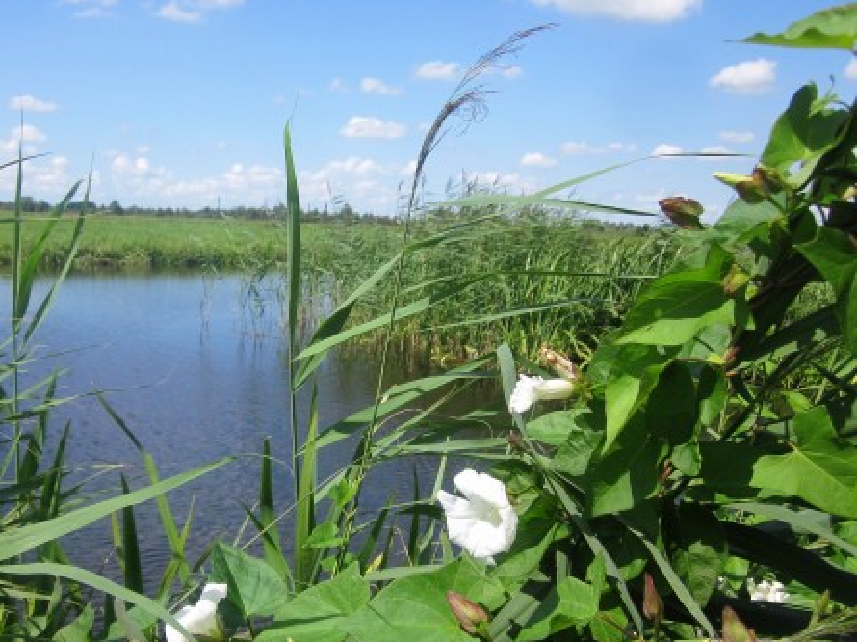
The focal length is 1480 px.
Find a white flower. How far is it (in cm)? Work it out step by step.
Location: (480, 515)
Opposite edges: (463, 471), (493, 563)
Span in pixels = √((493 - 463)² + (563 - 471)²) = 97 px
Physical span ≈ 5.9 cm
Distance = focal length · physical span / span in pixels = 1480 · 5.9 / 97 = 90.0 cm
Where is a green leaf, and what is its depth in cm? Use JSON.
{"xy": [45, 529], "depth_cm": 91.4}
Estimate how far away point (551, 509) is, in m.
0.909
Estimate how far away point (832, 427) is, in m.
0.868
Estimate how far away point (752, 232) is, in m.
0.855
